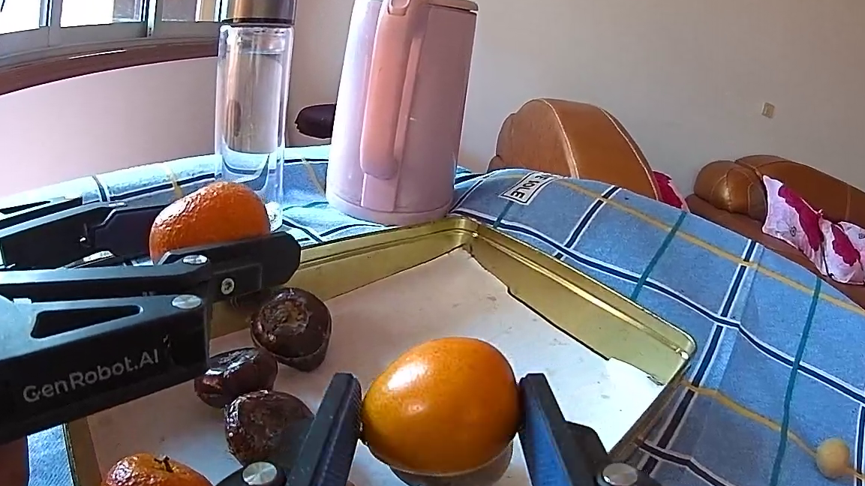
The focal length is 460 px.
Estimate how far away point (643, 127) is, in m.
2.32
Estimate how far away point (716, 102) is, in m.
2.19
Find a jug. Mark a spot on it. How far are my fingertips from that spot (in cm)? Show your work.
Where the fingertips would meet: pixel (438, 393), depth ≈ 12.9 cm
Jug: pixel (402, 90), depth ≈ 34.7 cm
Ahead = object depth - fingertip depth = 34.7 - 12.9 = 21.8 cm
Right of the fingertips ≈ -2.7 cm
Down from the fingertips ≈ -17.6 cm
Distance = √(ahead² + right² + down²) = √(21.8² + (-2.7)² + (-17.6)²) = 28.1 cm
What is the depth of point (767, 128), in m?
2.20
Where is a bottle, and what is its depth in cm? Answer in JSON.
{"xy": [256, 32], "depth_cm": 31.7}
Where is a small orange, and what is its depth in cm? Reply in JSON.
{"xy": [160, 479], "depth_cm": 11.3}
